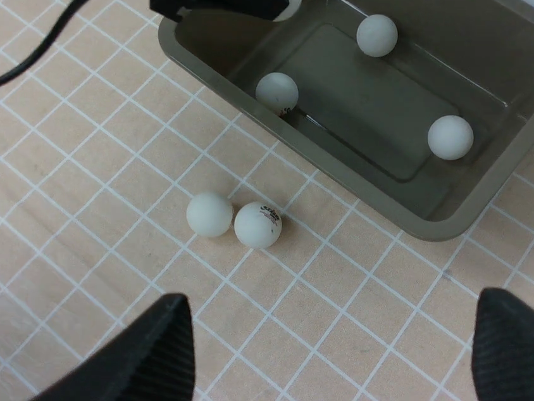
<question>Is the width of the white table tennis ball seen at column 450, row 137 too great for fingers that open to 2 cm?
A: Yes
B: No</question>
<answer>A</answer>
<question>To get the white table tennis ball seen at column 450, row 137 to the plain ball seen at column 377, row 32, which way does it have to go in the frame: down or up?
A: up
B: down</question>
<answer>A</answer>
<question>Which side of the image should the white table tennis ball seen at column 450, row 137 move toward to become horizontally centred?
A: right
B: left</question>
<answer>B</answer>
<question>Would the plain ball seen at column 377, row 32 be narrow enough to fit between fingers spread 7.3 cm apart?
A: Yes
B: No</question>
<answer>A</answer>
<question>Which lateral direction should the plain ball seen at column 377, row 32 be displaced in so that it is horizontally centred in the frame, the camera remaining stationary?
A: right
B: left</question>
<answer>B</answer>
